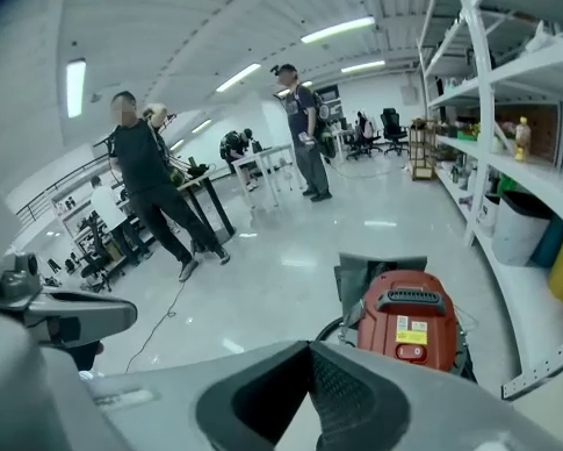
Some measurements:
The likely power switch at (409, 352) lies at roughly 19.8 centimetres from the camera.
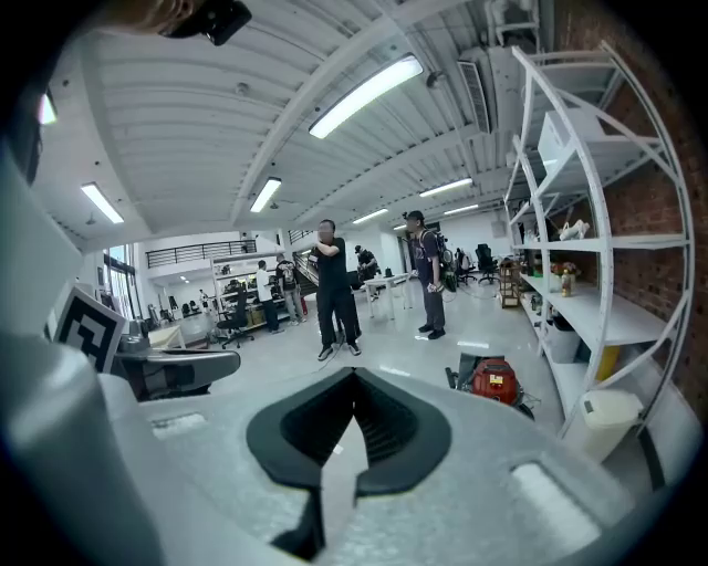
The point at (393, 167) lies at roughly 254.8 centimetres from the camera.
